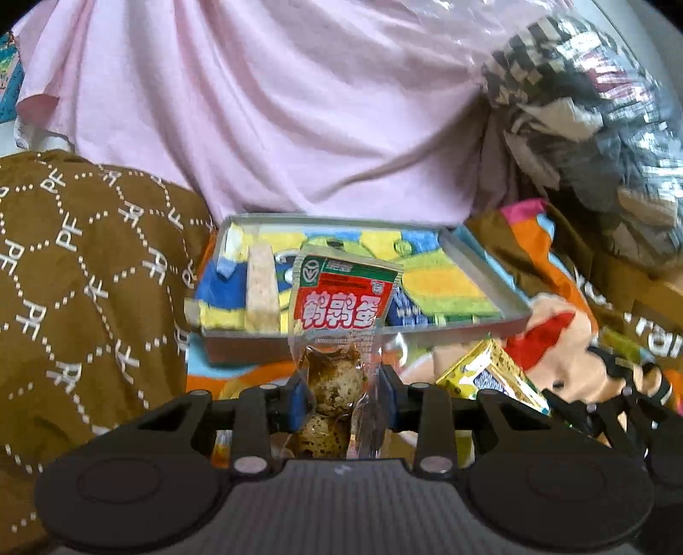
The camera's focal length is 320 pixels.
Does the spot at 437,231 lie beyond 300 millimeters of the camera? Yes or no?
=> yes
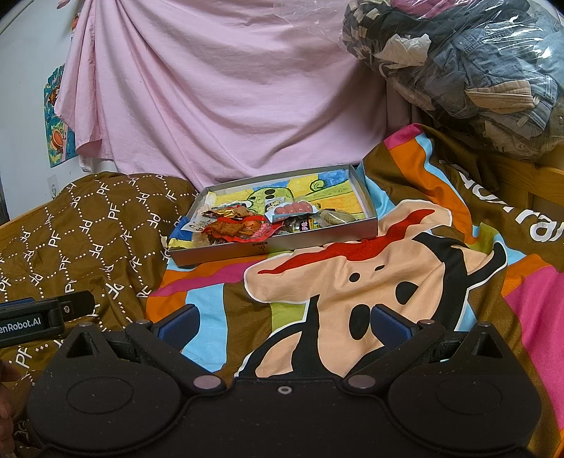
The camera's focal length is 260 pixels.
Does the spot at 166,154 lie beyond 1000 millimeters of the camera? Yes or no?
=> no
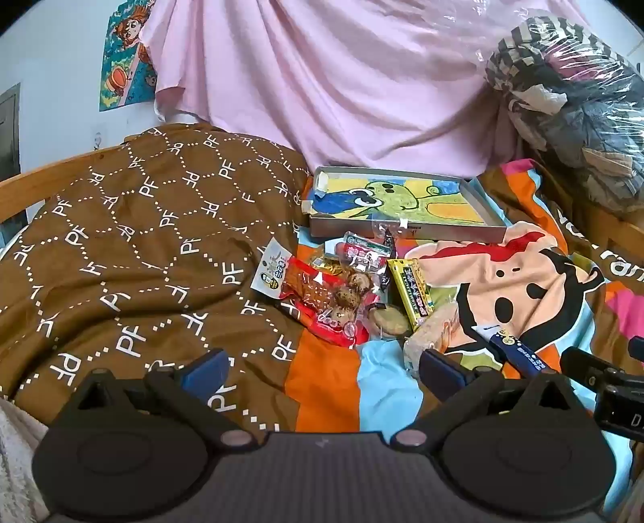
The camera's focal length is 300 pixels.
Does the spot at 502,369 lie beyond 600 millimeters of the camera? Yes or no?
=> no
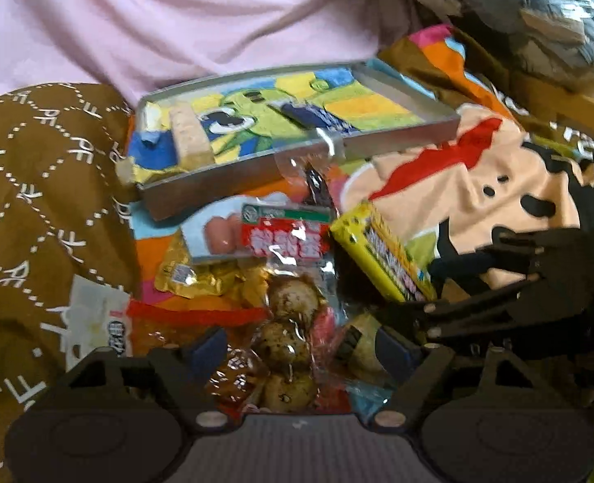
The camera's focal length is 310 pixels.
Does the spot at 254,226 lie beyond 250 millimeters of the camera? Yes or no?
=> no
